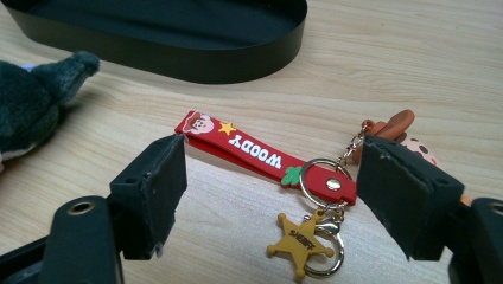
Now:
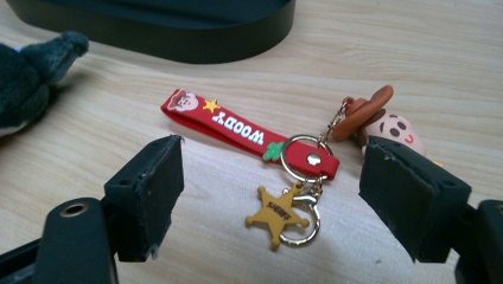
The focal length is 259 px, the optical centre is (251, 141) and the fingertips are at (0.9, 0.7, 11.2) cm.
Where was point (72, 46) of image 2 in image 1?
[84, 66]
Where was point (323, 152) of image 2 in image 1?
[342, 176]
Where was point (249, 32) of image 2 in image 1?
[262, 53]
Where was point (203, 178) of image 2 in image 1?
[220, 203]
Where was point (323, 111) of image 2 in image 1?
[338, 134]
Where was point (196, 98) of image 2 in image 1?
[211, 121]
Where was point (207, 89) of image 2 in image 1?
[219, 110]
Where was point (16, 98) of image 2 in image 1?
[26, 120]
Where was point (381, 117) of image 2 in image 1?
[402, 141]
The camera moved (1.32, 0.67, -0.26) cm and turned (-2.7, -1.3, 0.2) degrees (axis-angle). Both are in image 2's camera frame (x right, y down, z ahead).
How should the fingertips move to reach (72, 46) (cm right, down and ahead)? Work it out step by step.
Match in image 1: (84, 66)
Lens distortion: small
With the camera's turn undone = (84, 66) rotated by (2.7, 1.3, -0.2) degrees = (90, 54)
Shift in x = 90 - 72 = 18 px
Pixels from centre = 90 - 251 = -161 px
Depth = (focal length * move right - pixels from centre * move ahead) / shift = (259 * 1.32 - (-161) * (-0.26)) / 18 = (341.88 - 41.86) / 18 = 300.02 / 18 = 16.7 cm
Right of the camera = (x - centre x) * depth / focal length = (72 - 251) * 16.7 / 259 = -11.5 cm
Down from the camera = (y - centre y) * depth / focal length = (46 - 141) * 16.7 / 259 = -6.1 cm
Offset = (right, down, depth) - fingertips = (-11.5, -6.1, 16.7) - (0.9, 0.7, 11.2) = (-12.4, -6.8, 5.5) cm
Between the fingers? no
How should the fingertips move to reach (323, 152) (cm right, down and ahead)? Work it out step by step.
Match in image 1: (342, 176)
Lens distortion: small
With the camera's turn undone = (342, 176) rotated by (2.7, 1.3, -0.2) degrees = (348, 164)
Shift in x = 348 - 323 = 25 px
Pixels from centre = 348 - 251 = 97 px
Depth = (focal length * move right - pixels from centre * move ahead) / shift = (259 * 1.32 - 97 * (-0.26)) / 25 = (341.88 - (-25.22)) / 25 = 367.1 / 25 = 14.7 cm
Right of the camera = (x - centre x) * depth / focal length = (323 - 251) * 14.7 / 259 = 4.1 cm
Down from the camera = (y - centre y) * depth / focal length = (152 - 141) * 14.7 / 259 = 0.6 cm
Offset = (right, down, depth) - fingertips = (4.1, 0.6, 14.7) - (0.9, 0.7, 11.2) = (3.2, -0.1, 3.5) cm
Between the fingers? no
